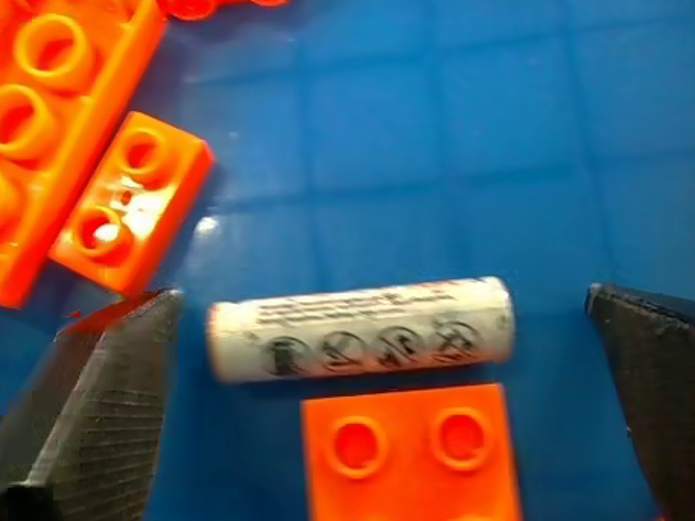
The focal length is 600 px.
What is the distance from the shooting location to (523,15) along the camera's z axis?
0.399ft

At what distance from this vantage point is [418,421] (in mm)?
90

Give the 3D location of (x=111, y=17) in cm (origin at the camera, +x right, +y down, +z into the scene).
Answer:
(-4.4, -4.5, 10.8)

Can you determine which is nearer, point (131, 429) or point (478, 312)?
point (131, 429)

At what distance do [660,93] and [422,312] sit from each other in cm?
6.5

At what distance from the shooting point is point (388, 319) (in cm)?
9.9

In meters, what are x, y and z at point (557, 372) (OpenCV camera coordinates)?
(0.036, 0.019, 0.107)

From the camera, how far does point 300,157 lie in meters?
0.115

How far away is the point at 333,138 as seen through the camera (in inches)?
4.55

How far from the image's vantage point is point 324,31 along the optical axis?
0.394 feet

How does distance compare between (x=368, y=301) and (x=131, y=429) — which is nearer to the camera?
(x=131, y=429)

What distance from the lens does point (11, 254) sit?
9.4cm

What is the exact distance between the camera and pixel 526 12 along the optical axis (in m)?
0.122

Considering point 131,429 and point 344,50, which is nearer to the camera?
point 131,429

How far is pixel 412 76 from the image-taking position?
0.119 m

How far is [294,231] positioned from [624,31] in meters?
0.075

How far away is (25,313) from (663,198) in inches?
4.65

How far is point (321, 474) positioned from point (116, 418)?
0.033 meters

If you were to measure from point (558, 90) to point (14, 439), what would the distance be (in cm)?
10.8

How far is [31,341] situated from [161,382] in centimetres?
3.6

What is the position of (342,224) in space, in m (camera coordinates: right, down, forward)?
(-0.001, -0.007, 0.112)
